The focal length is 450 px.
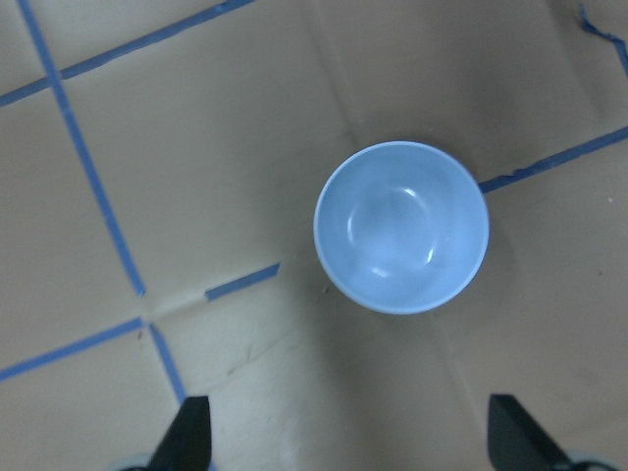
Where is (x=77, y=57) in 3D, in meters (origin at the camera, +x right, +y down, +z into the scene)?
(-0.203, -0.153, 0.385)

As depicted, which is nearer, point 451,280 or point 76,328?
point 451,280

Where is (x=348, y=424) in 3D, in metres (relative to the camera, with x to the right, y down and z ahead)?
(0.027, 0.157, 0.381)

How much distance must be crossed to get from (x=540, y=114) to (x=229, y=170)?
25.9 centimetres

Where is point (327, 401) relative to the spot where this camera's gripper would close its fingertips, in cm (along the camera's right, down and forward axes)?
(-0.4, 8.0, 22.1)

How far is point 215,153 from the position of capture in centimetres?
38.0

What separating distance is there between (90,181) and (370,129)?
23.9cm

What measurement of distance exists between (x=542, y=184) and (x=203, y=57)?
0.298 m

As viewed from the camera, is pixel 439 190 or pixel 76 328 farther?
pixel 76 328

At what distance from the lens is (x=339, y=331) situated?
38.0 centimetres

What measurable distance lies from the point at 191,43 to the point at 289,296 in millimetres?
226

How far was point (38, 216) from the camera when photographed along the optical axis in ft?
1.268

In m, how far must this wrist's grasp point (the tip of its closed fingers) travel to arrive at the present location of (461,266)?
0.214

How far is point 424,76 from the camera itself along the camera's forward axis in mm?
372

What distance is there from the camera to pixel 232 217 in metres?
0.381

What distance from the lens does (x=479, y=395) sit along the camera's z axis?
0.377 m

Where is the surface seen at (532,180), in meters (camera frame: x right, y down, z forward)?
(0.176, -0.047, 0.371)

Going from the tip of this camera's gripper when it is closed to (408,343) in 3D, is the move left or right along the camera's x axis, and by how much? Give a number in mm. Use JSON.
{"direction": "right", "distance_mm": 64}

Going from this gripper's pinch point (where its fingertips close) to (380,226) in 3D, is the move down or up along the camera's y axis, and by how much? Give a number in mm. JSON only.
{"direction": "up", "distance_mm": 67}

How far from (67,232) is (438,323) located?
321 millimetres

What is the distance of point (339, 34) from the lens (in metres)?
0.374

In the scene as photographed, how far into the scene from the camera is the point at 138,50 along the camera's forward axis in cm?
38.2

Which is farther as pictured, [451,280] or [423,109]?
[423,109]

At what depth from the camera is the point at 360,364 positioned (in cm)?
37.9

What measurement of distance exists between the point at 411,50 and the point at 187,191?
0.716ft
